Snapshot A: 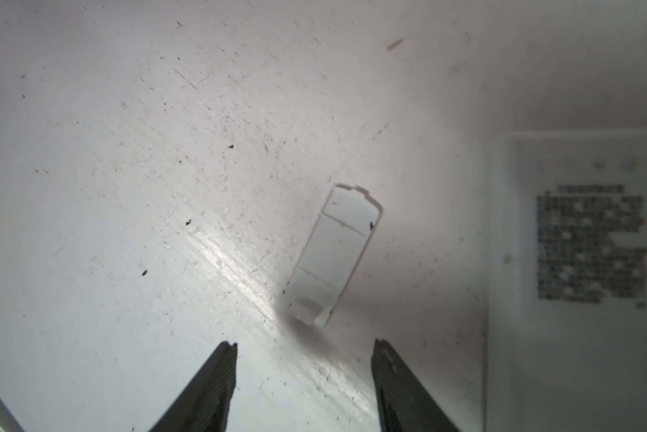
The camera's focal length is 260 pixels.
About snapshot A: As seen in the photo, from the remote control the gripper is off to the left.
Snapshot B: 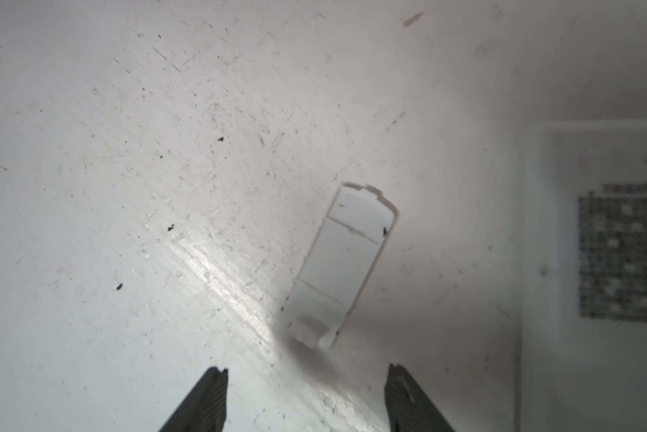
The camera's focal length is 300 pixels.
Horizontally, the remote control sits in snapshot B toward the right.
